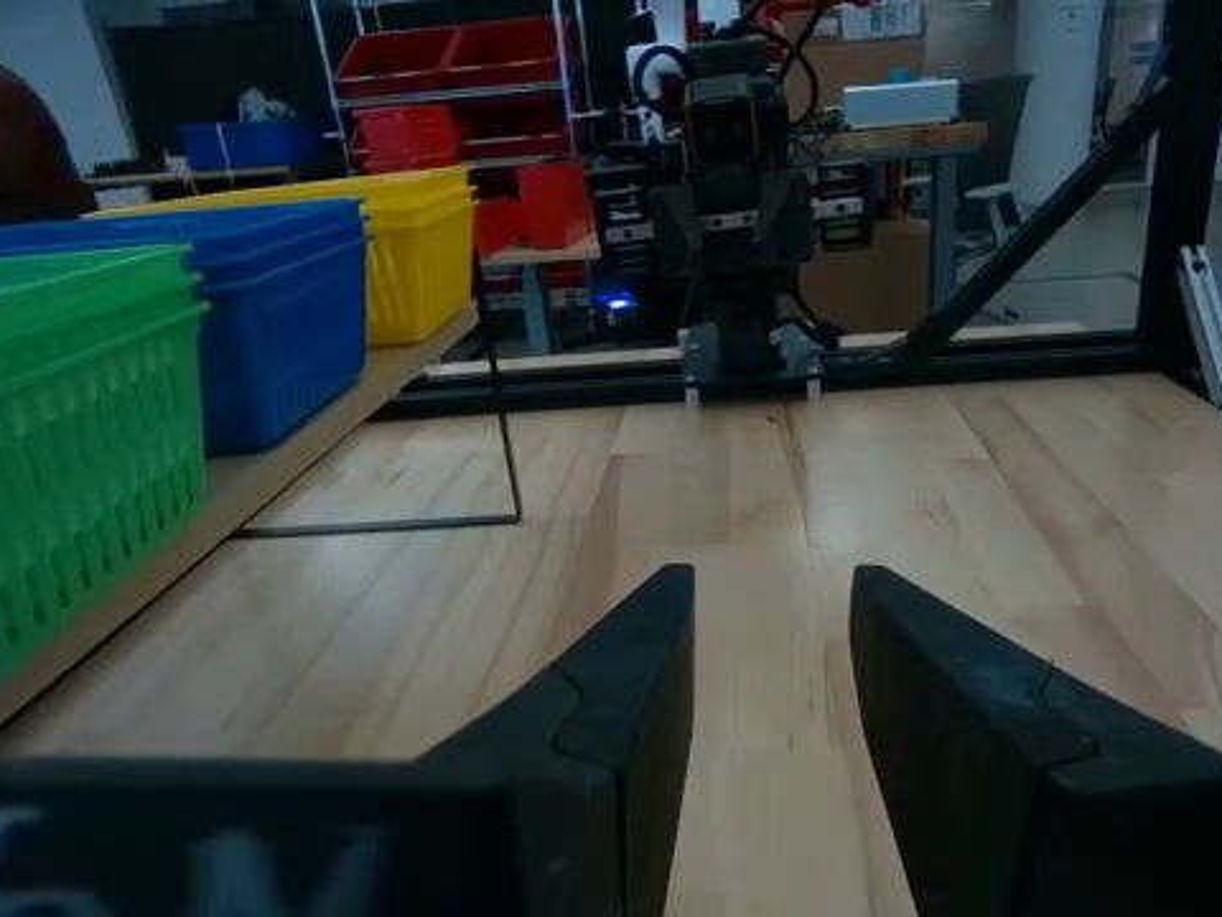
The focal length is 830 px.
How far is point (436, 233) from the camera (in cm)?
41.7
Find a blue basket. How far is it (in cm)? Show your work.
Position in the image: (238, 143)
Endpoints: (184, 147), (319, 142)
Apparent size = √((319 - 184)² + (147 - 142)²) = 135 px
True size ≈ 71.3 cm
Depth = focal length · true size / apparent size = 830 · 71.3 / 135 = 438.4 cm
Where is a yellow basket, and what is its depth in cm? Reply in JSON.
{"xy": [418, 205], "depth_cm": 39.8}
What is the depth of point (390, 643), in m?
0.431
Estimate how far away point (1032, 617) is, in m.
0.412
